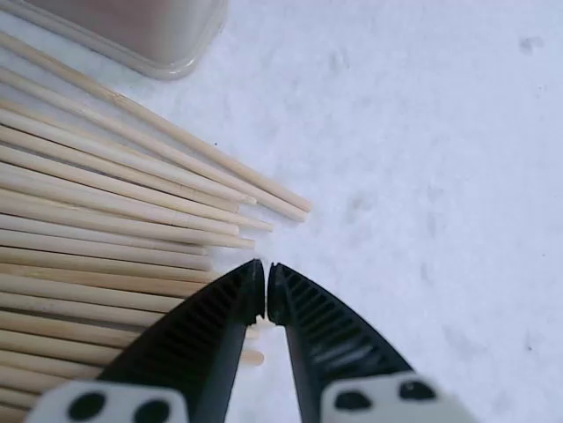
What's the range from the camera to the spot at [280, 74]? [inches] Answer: ~8.4 in
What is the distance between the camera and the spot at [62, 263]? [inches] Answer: ~6.2 in
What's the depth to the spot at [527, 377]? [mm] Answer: ~199 mm
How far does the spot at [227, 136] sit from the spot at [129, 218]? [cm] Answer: ~5.9 cm
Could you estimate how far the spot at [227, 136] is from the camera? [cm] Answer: ~19.3 cm
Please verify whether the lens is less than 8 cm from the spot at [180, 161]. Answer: no
